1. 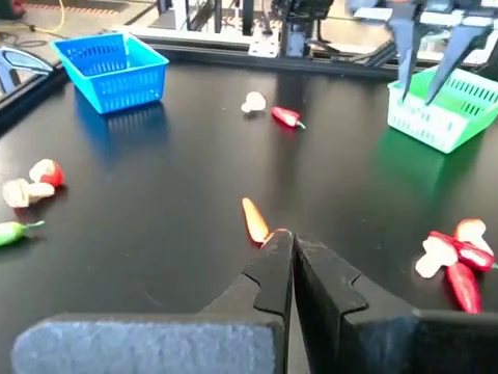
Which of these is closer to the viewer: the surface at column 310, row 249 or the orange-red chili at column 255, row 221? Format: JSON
{"value": "surface at column 310, row 249"}
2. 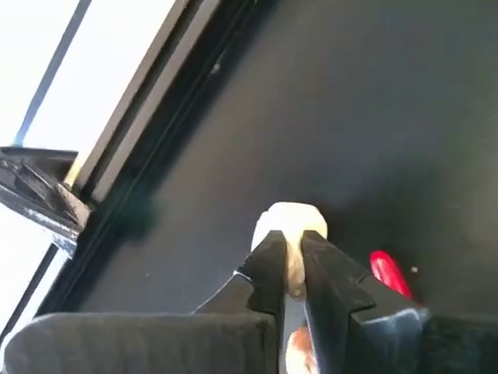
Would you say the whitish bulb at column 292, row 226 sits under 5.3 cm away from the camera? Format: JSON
{"value": false}
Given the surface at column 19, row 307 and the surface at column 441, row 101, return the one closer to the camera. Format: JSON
{"value": "surface at column 441, row 101"}
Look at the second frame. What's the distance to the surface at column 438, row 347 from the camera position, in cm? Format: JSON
{"value_cm": 3.4}
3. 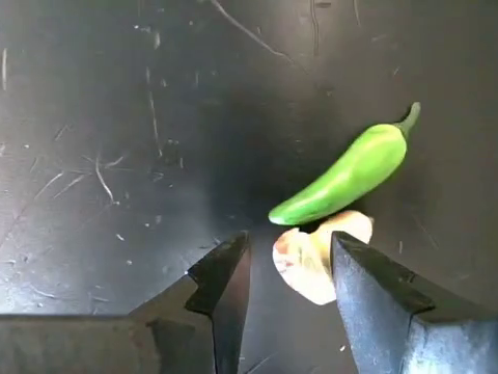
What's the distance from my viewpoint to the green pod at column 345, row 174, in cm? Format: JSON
{"value_cm": 10.3}
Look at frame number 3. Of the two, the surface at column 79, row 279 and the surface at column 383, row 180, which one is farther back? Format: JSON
{"value": "surface at column 79, row 279"}
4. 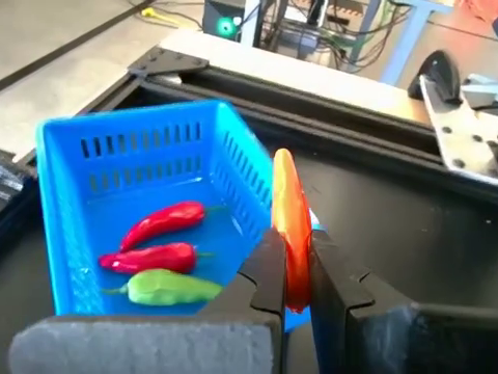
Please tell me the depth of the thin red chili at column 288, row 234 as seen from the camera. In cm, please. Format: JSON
{"value_cm": 9.8}
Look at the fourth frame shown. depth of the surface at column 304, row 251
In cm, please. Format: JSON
{"value_cm": 9.2}
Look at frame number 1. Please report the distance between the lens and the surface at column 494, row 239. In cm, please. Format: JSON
{"value_cm": 29.8}
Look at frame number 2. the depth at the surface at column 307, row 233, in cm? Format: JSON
{"value_cm": 10.2}
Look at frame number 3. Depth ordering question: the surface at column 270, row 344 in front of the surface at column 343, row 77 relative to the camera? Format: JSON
{"value": false}
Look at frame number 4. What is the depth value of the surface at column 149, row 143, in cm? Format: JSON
{"value_cm": 22.2}
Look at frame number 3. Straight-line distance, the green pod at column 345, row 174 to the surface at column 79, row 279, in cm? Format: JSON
{"value_cm": 10.9}
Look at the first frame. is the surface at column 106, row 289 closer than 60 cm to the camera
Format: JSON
{"value": true}
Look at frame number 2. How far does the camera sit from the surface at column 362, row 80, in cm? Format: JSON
{"value_cm": 11.8}
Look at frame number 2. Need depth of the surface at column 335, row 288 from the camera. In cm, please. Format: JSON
{"value_cm": 6.7}
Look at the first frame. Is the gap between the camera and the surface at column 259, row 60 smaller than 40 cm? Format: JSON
{"value": false}
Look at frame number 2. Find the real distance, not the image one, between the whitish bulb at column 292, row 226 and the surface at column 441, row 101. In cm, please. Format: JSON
{"value_cm": 6.4}
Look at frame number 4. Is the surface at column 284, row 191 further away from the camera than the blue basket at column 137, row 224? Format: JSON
{"value": false}
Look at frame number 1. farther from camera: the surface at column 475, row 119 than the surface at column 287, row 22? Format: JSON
{"value": false}
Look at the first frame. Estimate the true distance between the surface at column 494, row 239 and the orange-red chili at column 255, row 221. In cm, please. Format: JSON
{"value_cm": 22.2}
